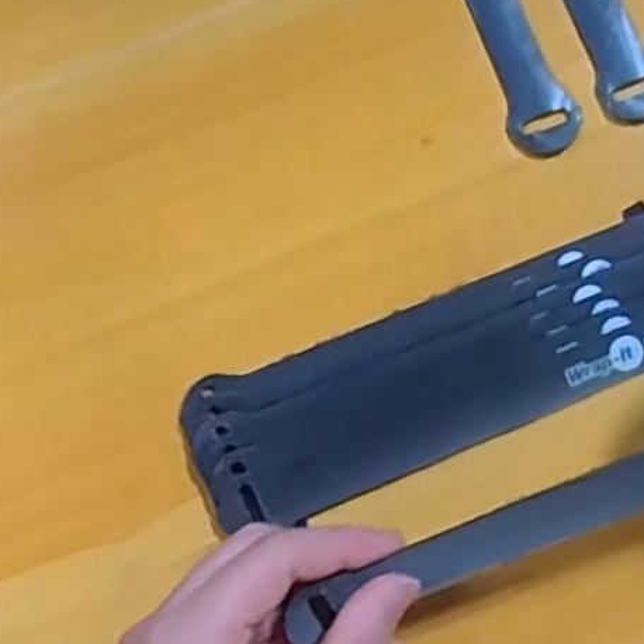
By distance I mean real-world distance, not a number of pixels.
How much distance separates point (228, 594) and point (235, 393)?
0.105 metres

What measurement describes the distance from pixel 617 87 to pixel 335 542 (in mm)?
208

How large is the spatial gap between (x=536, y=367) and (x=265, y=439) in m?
0.104

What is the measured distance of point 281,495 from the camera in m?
0.356

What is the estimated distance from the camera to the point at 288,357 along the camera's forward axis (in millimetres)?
369

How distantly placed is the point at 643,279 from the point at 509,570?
0.119 meters

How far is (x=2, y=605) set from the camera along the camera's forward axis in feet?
1.298

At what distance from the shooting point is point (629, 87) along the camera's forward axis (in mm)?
361

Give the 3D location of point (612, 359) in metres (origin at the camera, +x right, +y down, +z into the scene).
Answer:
(0.108, 0.014, 0.342)

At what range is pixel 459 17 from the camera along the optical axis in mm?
378

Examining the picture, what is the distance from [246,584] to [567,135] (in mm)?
204

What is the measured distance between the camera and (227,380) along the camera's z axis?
371 millimetres

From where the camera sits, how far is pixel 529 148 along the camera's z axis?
1.189 ft

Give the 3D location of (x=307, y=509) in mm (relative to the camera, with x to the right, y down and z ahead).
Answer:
(-4, 68, 354)

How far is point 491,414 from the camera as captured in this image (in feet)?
1.132

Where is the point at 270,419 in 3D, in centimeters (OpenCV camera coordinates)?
(-1.8, 3.6, 36.2)

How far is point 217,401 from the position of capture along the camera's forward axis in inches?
14.50
